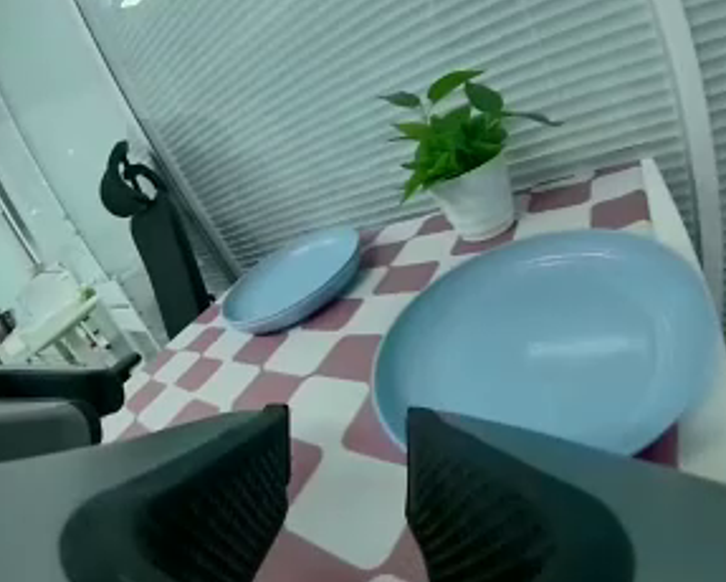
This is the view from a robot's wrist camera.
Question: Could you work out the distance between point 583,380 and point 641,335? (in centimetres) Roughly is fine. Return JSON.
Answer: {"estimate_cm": 5}

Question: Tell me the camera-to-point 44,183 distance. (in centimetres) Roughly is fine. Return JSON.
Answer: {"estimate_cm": 151}

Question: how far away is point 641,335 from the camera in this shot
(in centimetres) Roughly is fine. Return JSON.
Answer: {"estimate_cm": 24}

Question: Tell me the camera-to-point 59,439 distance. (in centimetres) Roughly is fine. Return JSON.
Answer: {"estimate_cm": 13}

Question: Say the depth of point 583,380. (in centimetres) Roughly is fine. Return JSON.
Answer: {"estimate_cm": 24}

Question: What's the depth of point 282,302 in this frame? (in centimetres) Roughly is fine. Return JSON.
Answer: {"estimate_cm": 60}

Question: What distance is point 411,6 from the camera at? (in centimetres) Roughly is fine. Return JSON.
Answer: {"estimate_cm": 46}

